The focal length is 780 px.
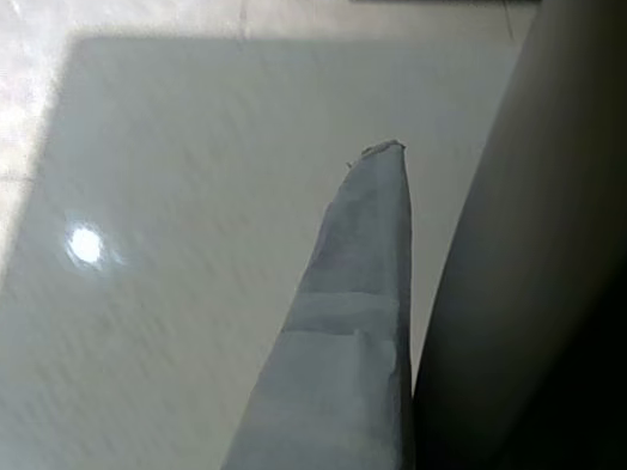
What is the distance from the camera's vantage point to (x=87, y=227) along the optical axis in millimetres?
385

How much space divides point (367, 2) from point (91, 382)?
153.5 cm

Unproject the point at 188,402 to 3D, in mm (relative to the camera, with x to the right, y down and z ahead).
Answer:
(-50, 69, 333)

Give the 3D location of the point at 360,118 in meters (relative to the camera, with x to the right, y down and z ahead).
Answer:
(0.028, -0.063, 0.424)

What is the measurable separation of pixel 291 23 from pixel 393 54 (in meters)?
1.289

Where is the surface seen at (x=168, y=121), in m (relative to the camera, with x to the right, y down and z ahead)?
(-0.075, -0.061, 0.425)

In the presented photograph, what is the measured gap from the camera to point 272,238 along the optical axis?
0.378m

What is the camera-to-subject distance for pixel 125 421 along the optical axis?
32.9 centimetres

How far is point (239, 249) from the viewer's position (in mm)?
375

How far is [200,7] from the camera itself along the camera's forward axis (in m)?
1.727

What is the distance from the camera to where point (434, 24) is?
5.557 feet

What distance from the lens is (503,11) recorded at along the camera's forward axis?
5.583 feet

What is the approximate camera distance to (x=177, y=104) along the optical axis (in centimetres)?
43.2

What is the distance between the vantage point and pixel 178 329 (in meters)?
0.352
